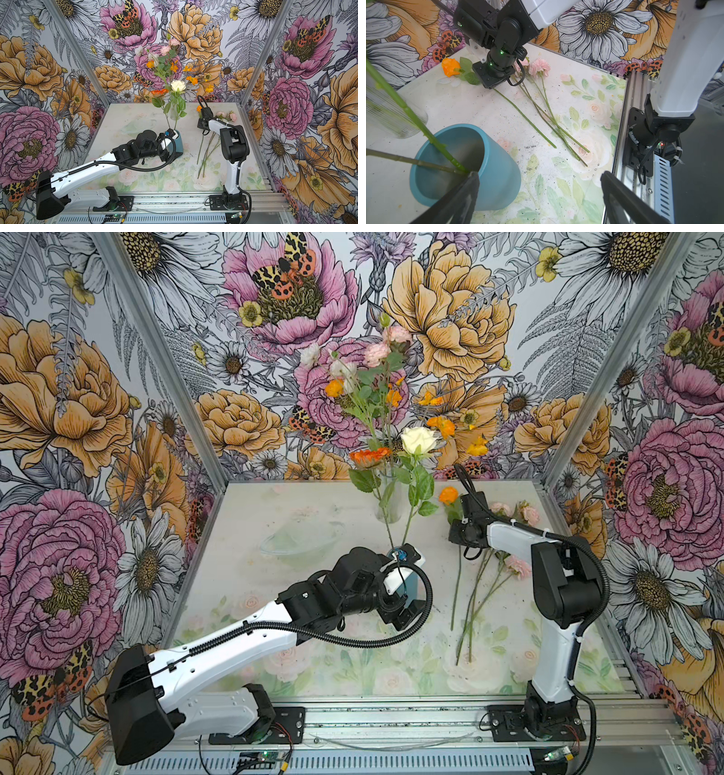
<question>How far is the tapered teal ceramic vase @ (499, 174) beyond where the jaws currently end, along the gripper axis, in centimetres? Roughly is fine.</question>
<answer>about 4 cm</answer>
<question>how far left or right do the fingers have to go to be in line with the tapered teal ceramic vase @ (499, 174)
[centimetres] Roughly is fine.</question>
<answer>5 cm left</answer>
